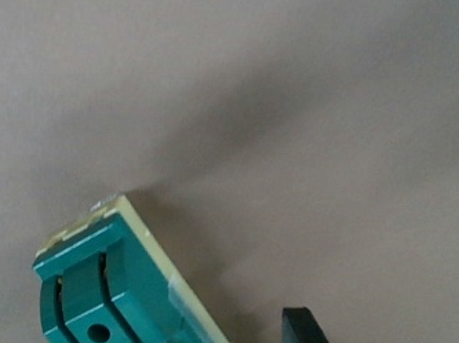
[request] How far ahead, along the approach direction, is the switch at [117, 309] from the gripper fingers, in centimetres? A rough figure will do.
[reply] About 4 centimetres.
